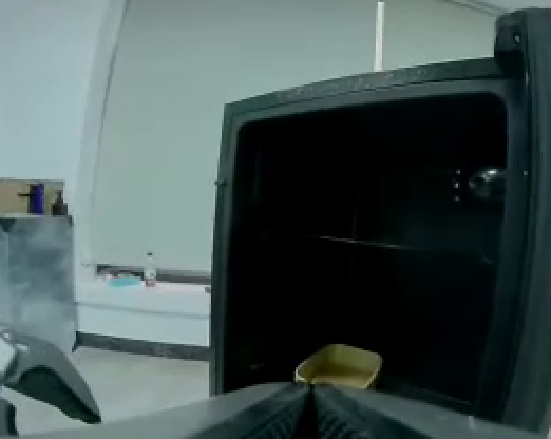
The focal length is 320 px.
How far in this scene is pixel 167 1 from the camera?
194.8 centimetres

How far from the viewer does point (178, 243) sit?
6.413 ft

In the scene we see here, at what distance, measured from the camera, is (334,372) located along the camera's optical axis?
529 mm

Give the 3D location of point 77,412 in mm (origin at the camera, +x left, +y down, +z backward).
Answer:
(172, 160, -227)

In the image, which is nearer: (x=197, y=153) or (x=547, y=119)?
(x=547, y=119)

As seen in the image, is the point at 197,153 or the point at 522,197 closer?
the point at 522,197

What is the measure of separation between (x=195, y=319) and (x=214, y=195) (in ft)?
2.466

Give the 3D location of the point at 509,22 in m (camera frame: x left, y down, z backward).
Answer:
(-0.158, -0.140, -0.166)

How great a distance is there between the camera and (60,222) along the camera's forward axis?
168.3 cm

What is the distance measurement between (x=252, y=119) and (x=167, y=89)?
1.845 metres

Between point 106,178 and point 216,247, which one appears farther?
point 106,178

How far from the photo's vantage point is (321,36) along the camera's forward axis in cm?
191.1

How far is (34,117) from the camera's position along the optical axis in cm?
180.0

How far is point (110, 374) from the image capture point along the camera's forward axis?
5.106 ft

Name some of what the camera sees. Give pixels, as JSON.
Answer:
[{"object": "fridge", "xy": [372, 226]}]

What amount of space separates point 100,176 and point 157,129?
1.576 feet

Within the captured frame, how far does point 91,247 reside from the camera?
1.973 metres

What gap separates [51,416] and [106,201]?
4.160 ft
